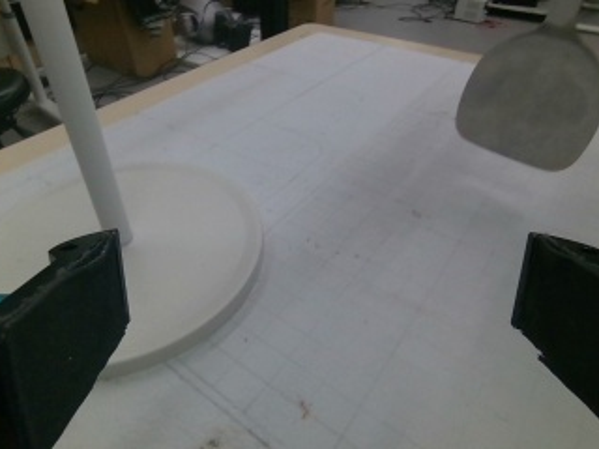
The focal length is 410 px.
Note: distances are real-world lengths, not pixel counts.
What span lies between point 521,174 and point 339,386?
0.926ft

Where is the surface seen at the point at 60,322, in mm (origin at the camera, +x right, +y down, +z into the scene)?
(-39, 16, 65)

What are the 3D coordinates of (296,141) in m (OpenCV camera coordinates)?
(-0.003, -0.087, 0.427)

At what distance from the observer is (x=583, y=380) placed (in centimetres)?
7.7

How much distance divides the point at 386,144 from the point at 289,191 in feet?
0.424

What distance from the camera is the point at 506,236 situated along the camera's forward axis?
32.3 centimetres

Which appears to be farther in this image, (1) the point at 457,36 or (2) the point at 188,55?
(1) the point at 457,36

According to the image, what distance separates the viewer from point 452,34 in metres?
2.696

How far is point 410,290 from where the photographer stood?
0.916ft

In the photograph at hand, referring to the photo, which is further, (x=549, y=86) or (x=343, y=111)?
(x=343, y=111)

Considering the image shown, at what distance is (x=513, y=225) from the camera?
1.095ft

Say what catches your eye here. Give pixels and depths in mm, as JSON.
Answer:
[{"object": "blade", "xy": [534, 100], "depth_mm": 287}]

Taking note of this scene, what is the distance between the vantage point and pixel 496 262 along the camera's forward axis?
30.1 centimetres

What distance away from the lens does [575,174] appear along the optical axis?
39.2 centimetres

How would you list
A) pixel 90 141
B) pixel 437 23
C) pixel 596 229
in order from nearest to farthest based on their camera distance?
pixel 90 141 → pixel 596 229 → pixel 437 23

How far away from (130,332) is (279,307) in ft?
0.304

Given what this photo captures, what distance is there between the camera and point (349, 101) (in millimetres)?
502

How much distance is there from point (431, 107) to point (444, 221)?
0.215m
